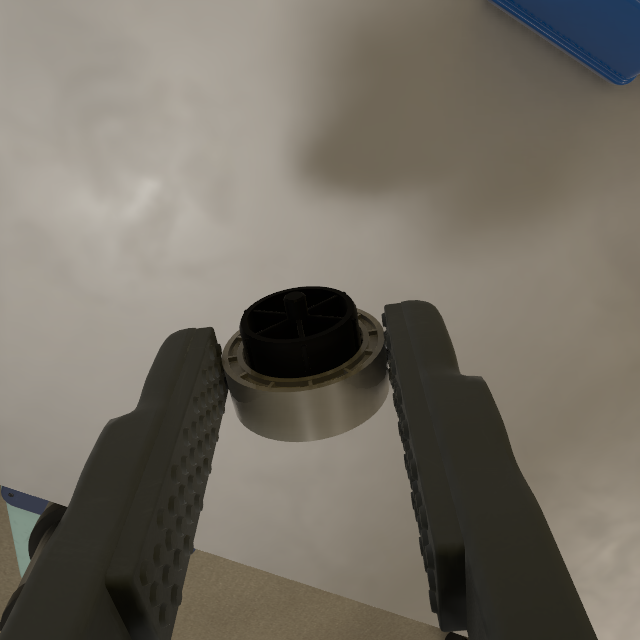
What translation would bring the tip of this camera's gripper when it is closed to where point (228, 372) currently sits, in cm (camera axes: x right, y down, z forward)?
(-1.5, 1.2, -1.9)

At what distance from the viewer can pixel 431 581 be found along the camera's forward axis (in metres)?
0.071

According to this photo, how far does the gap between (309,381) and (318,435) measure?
0.011 m

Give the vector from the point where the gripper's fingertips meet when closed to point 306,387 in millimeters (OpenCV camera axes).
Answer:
(1, 14, -28)

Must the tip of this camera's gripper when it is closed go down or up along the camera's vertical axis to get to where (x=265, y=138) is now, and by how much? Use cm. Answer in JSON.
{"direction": "up", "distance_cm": 5.9}

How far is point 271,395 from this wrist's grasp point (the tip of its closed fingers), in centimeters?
3.1

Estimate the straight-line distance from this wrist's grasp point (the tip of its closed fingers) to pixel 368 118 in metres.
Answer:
0.087

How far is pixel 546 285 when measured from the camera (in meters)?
0.220

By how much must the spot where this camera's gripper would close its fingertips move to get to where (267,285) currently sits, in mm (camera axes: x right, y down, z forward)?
(-16, -11, 81)

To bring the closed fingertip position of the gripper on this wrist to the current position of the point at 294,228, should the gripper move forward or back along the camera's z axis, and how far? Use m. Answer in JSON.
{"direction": "forward", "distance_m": 0.071}

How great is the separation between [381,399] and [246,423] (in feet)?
0.091

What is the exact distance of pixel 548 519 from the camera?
27.8 centimetres

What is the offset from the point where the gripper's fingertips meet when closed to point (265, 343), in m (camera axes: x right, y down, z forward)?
(-0.007, 0.006, -0.025)

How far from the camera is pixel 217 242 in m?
0.207

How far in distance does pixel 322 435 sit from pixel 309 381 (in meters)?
0.011

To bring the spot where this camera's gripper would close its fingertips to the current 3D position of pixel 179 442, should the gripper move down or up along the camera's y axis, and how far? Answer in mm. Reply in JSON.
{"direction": "down", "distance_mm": 20}

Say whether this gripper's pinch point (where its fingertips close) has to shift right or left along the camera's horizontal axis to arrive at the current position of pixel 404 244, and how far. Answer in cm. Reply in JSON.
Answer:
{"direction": "right", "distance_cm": 3.4}

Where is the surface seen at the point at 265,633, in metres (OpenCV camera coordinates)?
(-0.139, 0.800, 1.479)

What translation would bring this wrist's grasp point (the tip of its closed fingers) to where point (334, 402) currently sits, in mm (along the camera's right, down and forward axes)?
(6, 17, -26)

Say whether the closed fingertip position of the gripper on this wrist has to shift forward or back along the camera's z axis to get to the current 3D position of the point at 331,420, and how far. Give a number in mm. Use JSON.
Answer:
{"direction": "back", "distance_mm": 24}
